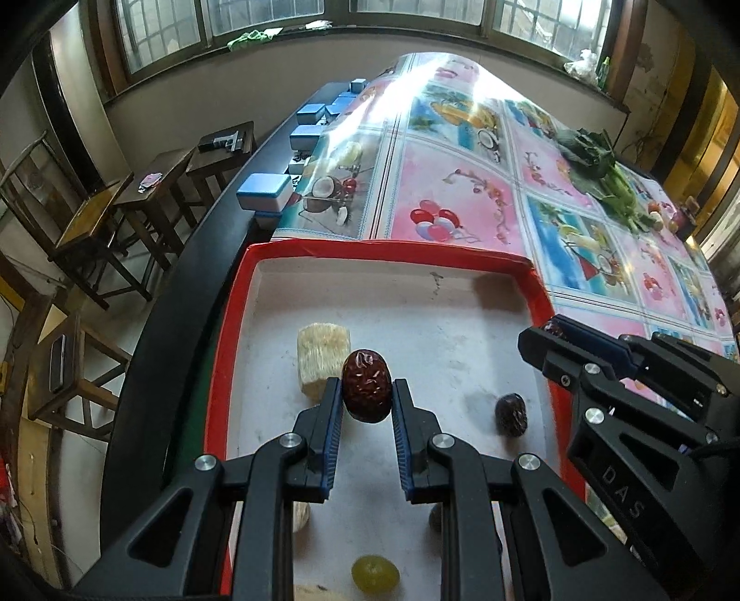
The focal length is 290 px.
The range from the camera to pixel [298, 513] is 112 mm.
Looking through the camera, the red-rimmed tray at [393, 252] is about 182 mm away.
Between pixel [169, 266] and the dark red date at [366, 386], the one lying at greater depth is pixel [169, 266].
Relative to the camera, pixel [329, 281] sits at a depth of 192 mm.
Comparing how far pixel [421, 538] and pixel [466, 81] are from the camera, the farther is pixel [466, 81].
